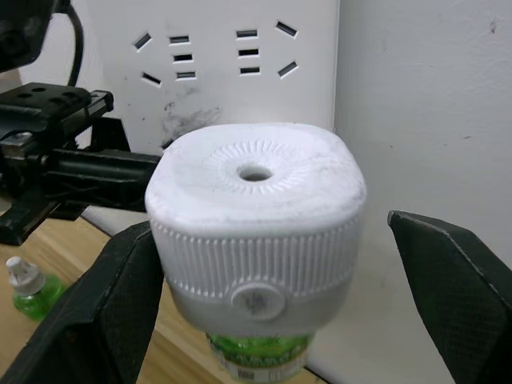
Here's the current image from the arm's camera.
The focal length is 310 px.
Any idea how wide the white mosquito repellent heater at pixel 254,201 is? Answer: 1.9 inches
distance from camera to the white mosquito repellent heater at pixel 254,201? Answer: 2.8 inches
